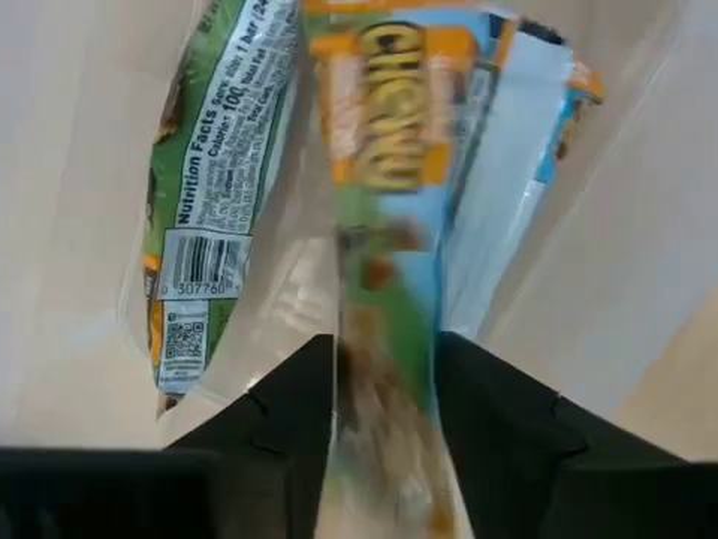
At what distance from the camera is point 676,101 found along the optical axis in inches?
4.78

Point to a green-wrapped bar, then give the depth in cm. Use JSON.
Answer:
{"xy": [210, 178], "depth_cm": 10.9}

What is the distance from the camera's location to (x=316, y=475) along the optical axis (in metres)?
0.083

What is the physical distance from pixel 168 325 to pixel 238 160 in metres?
0.044

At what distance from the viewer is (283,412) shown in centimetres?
6.9

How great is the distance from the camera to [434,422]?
0.318ft

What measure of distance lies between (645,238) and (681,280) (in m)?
0.015

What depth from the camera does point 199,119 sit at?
0.337ft

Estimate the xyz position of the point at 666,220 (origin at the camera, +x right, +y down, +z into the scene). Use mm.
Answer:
(79, -13, 130)

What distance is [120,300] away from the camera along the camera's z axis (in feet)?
0.515

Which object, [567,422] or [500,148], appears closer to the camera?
[567,422]

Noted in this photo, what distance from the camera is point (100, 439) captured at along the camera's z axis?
0.176m

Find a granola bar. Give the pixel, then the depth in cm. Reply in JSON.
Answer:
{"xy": [389, 150], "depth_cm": 8.8}

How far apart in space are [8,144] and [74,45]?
4.1 centimetres

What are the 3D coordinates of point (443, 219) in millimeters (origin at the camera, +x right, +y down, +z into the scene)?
(15, -9, 91)

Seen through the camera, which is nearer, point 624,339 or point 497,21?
point 497,21

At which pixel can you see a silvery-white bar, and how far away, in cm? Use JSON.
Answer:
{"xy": [500, 165], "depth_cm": 9.7}

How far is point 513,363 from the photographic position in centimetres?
14.6

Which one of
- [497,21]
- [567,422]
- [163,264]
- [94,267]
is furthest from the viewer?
[94,267]
